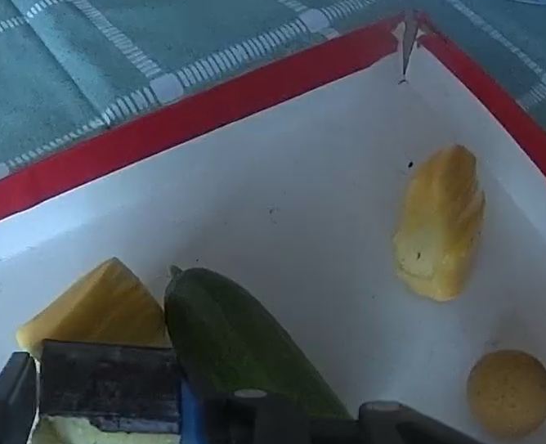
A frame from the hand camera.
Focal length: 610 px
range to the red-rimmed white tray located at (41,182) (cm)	21.0
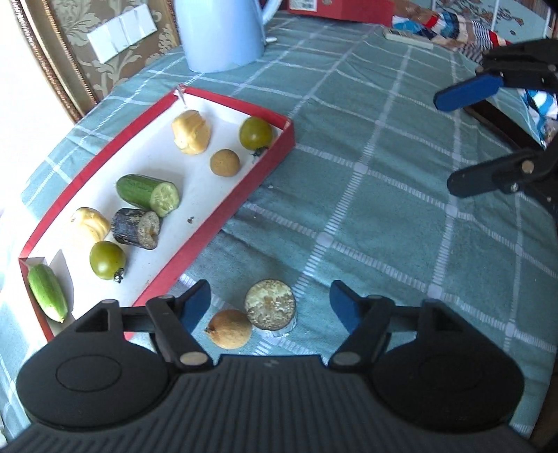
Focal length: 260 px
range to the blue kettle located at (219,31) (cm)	33.2
